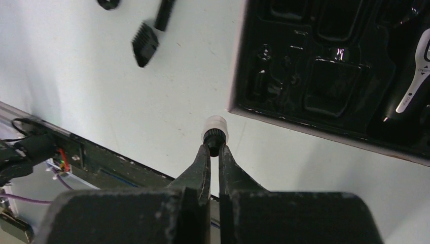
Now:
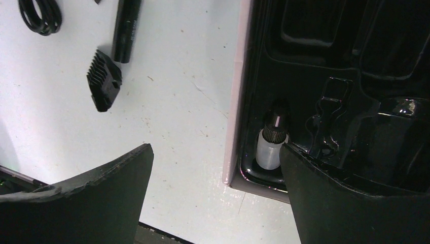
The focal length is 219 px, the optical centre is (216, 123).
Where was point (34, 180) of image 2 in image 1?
[71, 134]
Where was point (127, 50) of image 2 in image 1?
[165, 21]
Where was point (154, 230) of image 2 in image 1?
[166, 177]
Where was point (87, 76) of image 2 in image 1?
[132, 42]
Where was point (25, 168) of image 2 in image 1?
[65, 122]
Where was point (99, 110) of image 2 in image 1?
[138, 65]
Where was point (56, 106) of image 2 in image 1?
[102, 67]
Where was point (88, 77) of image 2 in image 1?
[133, 43]
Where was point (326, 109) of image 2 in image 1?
[292, 53]
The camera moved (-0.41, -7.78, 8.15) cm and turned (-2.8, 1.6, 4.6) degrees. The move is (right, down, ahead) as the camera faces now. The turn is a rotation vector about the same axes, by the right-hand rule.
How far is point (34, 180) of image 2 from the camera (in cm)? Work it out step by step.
Same point in image 1: (71, 134)
Lens distortion: small
With the camera's turn undone = (71, 134) rotated by (2.8, -1.6, -4.6) degrees = (63, 135)
Shift in y = 135 − 180 = -45 px
Pixels from centre = 135 − 123 = 12 px
Depth = (focal length × move down − pixels from centre × move ahead) / shift = (219 × (-7.78) − 12 × 8.15) / (-45) = (-1703.82 − 97.8) / (-45) = -1801.62 / (-45) = 40.0 cm
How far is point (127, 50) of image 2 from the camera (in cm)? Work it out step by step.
Same point in image 1: (165, 21)
Lens distortion: small
With the camera's turn undone = (165, 21) rotated by (2.8, -1.6, -4.6) degrees = (148, 12)
Shift in y = 12 − 50 = -38 px
Pixels from centre = 12 − 123 = -111 px
Depth = (focal length × move down − pixels from centre × move ahead) / shift = (219 × (-7.78) − (-111) × 8.15) / (-38) = (-1703.82 − (-904.65)) / (-38) = -799.17 / (-38) = 21.0 cm
